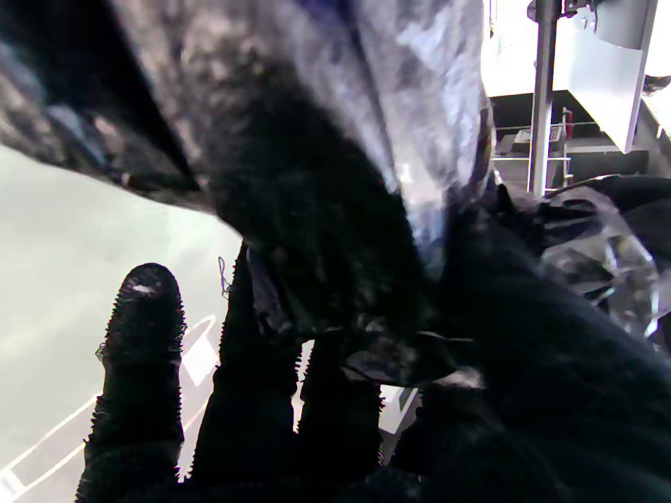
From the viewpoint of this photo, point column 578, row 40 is 86.0 centimetres away.
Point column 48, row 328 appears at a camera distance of 39.7 centimetres.
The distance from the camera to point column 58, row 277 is 40.3 centimetres.
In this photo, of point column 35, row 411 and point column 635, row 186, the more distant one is point column 35, row 411.
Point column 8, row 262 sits 36.6 centimetres from the camera.
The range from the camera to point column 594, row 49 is 77.8 centimetres.
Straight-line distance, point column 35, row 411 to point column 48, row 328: 8.8 centimetres.
